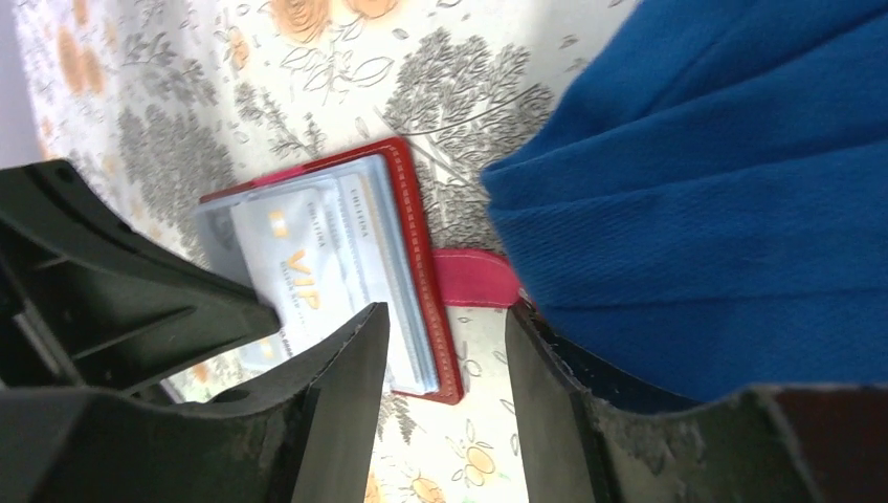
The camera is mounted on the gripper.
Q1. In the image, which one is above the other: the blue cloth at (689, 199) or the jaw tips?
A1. the blue cloth at (689, 199)

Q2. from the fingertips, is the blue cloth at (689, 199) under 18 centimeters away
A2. yep

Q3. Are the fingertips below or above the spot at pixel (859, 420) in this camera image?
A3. above

